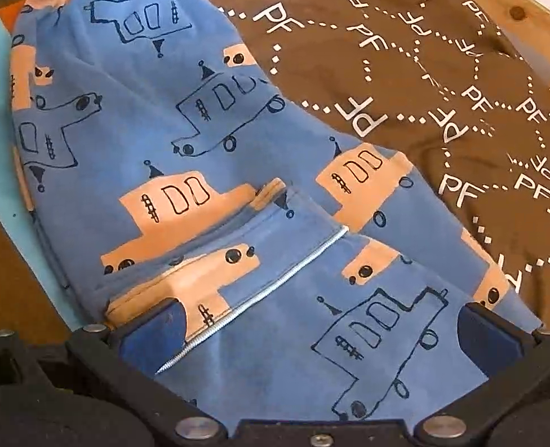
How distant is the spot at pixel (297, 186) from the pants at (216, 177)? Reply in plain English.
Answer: It's about 1.8 inches.
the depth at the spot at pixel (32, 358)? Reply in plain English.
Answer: About 2.8 inches from the camera.
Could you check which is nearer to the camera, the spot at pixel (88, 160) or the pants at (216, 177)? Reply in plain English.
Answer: The spot at pixel (88, 160) is closer to the camera.
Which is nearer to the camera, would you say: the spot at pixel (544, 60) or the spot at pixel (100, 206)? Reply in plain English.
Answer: It's the spot at pixel (100, 206).
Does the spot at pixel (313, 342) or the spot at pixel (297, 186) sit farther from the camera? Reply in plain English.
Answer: My answer is the spot at pixel (297, 186).
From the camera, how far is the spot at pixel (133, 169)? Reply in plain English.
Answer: Approximately 8.1 inches.
